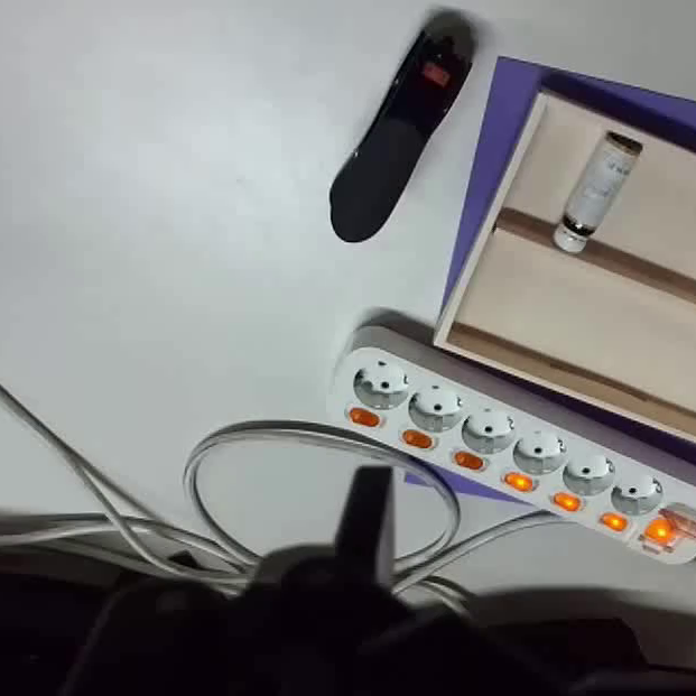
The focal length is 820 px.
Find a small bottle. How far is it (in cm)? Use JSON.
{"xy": [618, 149], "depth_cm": 49.7}
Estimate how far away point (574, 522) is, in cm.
64.8
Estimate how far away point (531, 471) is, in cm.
62.1
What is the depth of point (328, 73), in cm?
49.6
